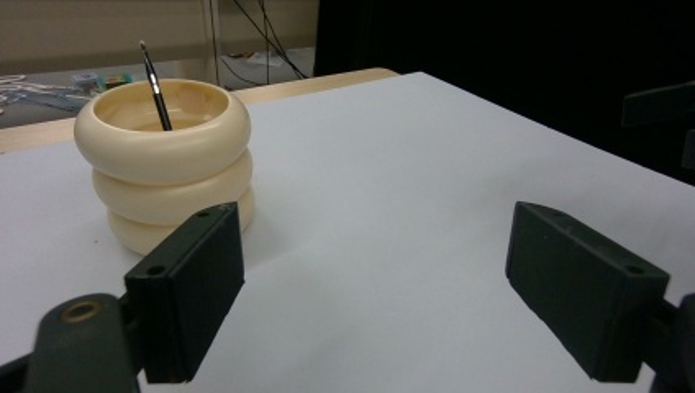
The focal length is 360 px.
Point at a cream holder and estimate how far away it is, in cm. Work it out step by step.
Location: (168, 174)
Opposite edges: (93, 180), (248, 140)
Apparent size = sqrt((248 - 93)^2 + (180 - 140)^2) = 160 px
Real size ≈ 9.7 cm
Distance from the camera = focal length * real size / apparent size = 360 * 9.7 / 160 = 21.8 cm
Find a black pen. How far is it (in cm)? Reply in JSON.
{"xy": [158, 95], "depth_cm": 23.9}
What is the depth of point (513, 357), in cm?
22.4
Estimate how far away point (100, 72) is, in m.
1.890
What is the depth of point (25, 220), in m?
0.266
